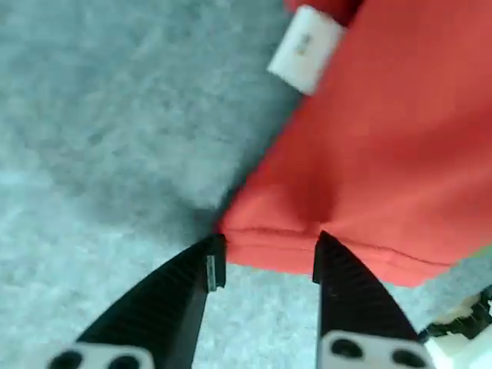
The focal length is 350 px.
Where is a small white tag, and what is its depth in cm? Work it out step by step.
Pixel: (304, 47)
Endpoints: (282, 38), (327, 60)
Apparent size = sqrt((327 - 282)^2 + (60 - 38)^2) = 50 px
Actual size: about 1.4 cm
Depth = focal length * actual size / apparent size = 350 * 1.4 / 50 = 9.8 cm
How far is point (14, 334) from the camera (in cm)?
12.0
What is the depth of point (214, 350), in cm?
15.7
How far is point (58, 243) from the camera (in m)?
0.105
